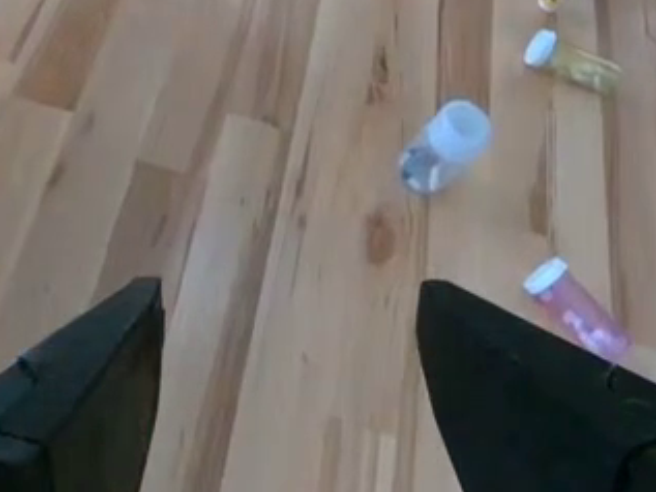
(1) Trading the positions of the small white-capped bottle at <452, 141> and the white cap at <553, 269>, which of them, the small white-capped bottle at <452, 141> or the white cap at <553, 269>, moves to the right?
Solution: The small white-capped bottle
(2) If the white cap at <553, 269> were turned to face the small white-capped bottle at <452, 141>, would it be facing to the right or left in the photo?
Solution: Left
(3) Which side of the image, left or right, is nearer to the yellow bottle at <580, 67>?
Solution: Right
